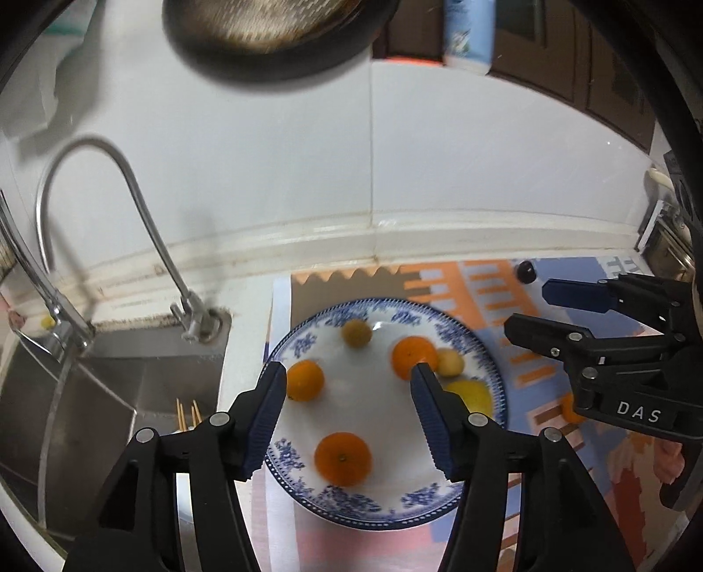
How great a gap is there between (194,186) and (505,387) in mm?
394

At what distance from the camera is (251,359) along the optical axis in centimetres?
25.5

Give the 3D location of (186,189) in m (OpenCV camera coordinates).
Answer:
(-0.189, -0.129, 0.258)

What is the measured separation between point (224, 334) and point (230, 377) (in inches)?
2.61

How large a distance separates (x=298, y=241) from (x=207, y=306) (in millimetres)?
143

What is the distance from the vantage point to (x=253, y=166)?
10.09 inches

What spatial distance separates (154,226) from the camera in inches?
7.53

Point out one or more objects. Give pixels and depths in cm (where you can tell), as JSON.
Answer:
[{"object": "dark pan", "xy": [273, 39]}, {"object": "blue-and-white plate", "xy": [444, 502], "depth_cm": 14.4}, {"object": "blue-white container", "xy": [468, 31]}]

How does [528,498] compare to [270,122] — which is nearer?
[528,498]

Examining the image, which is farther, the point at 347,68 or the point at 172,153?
the point at 172,153

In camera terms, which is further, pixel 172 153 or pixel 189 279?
pixel 189 279

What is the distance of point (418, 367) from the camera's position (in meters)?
0.109

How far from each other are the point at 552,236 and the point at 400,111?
12.60 inches

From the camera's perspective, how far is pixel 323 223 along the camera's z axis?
0.320 m

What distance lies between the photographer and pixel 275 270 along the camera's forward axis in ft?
1.114

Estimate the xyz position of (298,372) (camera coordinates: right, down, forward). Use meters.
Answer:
(-0.040, 0.060, 0.211)

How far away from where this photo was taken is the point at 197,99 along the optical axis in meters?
0.186

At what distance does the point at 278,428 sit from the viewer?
19.5 centimetres
